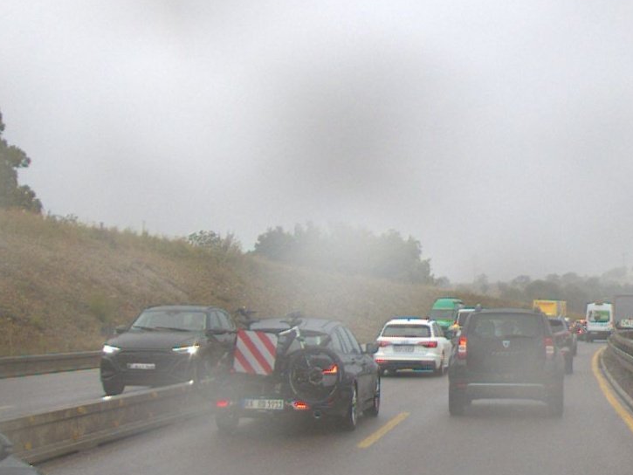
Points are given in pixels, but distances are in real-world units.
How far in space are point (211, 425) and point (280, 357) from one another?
1115mm

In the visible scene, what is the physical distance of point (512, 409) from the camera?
2093 cm

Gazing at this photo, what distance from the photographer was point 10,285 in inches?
2438

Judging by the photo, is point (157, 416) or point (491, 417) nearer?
point (157, 416)

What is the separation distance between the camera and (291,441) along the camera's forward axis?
17.1m

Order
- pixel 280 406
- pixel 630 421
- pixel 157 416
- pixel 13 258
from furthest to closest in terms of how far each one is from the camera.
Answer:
pixel 13 258
pixel 630 421
pixel 157 416
pixel 280 406

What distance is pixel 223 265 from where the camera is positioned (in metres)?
17.2

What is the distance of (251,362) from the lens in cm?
1715

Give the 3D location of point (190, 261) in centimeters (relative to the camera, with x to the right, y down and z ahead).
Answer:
(-147, 28, 1716)

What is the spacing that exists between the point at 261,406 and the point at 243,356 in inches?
24.1

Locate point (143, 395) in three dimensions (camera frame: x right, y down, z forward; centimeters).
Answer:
(-202, 179, 1706)

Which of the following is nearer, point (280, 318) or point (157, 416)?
point (280, 318)

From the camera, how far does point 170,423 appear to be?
17.0 m

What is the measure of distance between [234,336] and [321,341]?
1040mm

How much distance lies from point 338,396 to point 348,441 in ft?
2.25

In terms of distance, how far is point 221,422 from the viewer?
17.1m

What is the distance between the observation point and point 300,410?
17.0 metres

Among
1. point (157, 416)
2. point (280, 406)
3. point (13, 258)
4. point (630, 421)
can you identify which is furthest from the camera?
point (13, 258)

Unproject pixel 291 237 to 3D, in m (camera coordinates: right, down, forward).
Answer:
(-0.30, 0.01, 17.29)

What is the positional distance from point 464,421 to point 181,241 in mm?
5764

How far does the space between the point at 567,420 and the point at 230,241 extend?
6.40 meters

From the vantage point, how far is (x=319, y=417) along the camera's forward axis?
1750 centimetres
